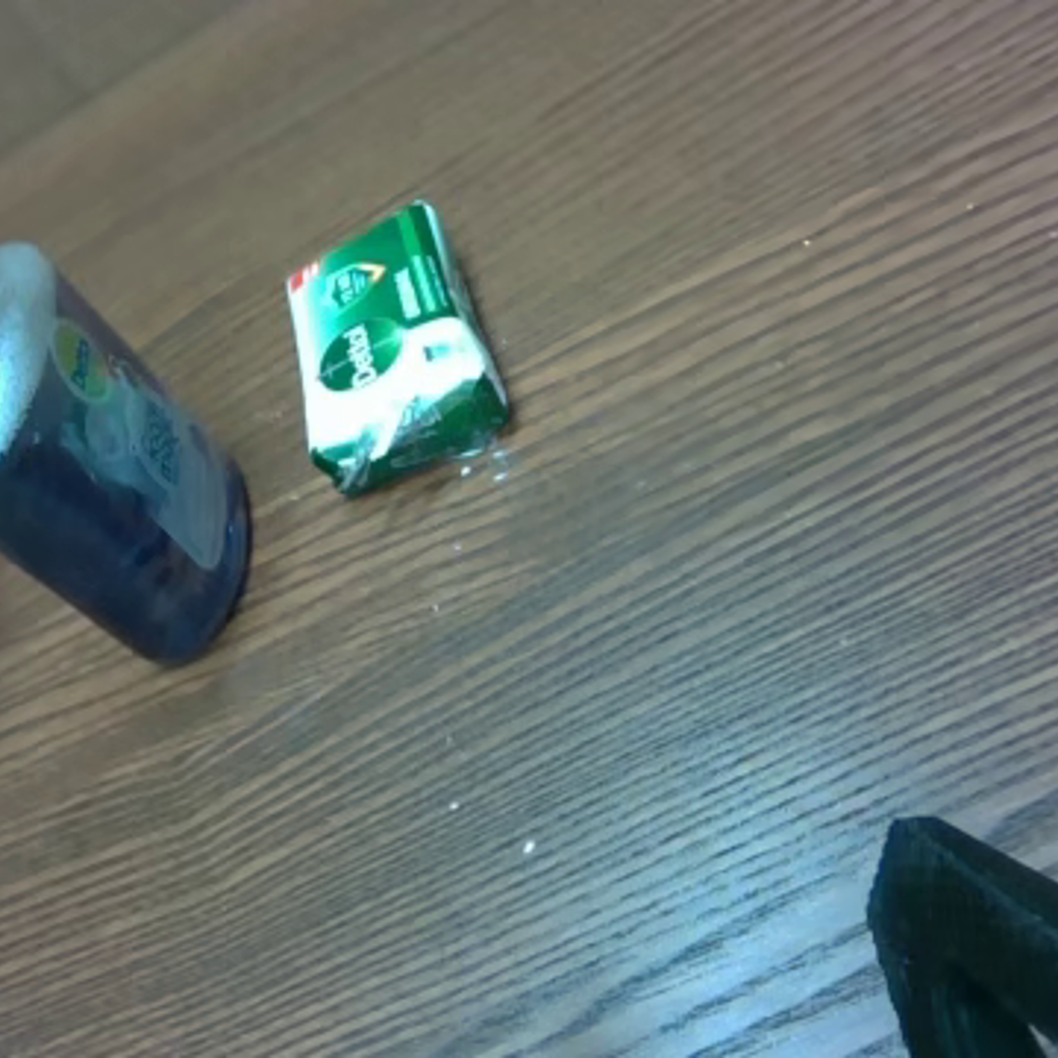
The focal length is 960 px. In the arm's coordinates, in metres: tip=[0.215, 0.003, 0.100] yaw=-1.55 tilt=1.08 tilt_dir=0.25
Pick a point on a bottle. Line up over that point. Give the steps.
Bottle: at (39, 442)
Going straight down, the gripper lands at: (645, 1020)
Offset right in the picture: about -0.108 m
Offset up in the picture: about 0.115 m
Picture right, in the arm's axes = (cos(yaw), sin(yaw)) = (cos(-1.55), sin(-1.55)) = (0.021, -1.000)
Picture up, in the arm's axes = (-sin(yaw), cos(yaw)) = (1.000, 0.021)
Move = offset right * picture right + offset up * picture up = -0.108 * (0.021, -1.000) + 0.115 * (1.000, 0.021) = (0.113, 0.110) m
Goal = tip + move = (0.215, 0.003) + (0.113, 0.110) = (0.328, 0.113) m
Length of the move = sqrt(0.113^2 + 0.110^2) = 0.158 m
Lined up before the move (within 0.02 m)? 0.158 >= 0.02, so no
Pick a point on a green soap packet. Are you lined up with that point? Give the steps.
Green soap packet: at (404, 395)
Going straight down, the gripper lands at: (645, 1020)
Offset right in the picture: about -0.041 m
Offset up in the picture: about 0.155 m
Picture right, in the arm's axes = (cos(yaw), sin(yaw)) = (cos(-1.55), sin(-1.55)) = (0.021, -1.000)
Picture up, in the arm's axes = (-sin(yaw), cos(yaw)) = (1.000, 0.021)
Move = offset right * picture right + offset up * picture up = -0.041 * (0.021, -1.000) + 0.155 * (1.000, 0.021) = (0.154, 0.044) m
Goal = tip + move = (0.215, 0.003) + (0.154, 0.044) = (0.369, 0.047) m
Length of the move = sqrt(0.154^2 + 0.044^2) = 0.160 m
Lined up (within 0.02 m)? 0.160 >= 0.02, so no
